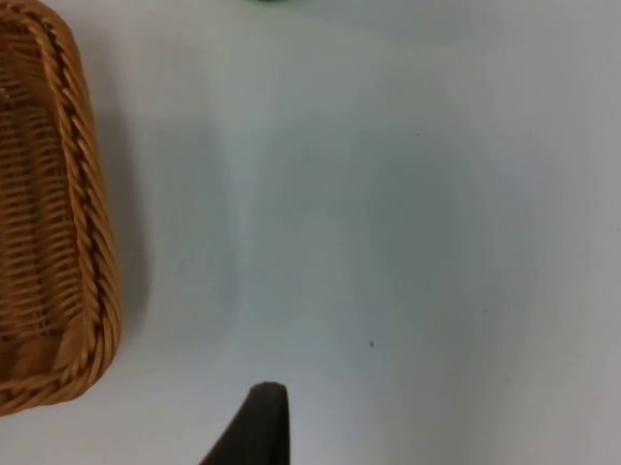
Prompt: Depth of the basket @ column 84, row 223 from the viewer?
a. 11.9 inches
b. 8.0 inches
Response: a.

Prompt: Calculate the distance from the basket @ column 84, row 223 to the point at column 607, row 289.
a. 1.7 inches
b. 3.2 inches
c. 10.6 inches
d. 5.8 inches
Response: c.

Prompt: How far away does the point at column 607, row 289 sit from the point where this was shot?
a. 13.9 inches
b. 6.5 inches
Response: a.

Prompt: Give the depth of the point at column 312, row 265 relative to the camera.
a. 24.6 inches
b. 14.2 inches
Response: b.

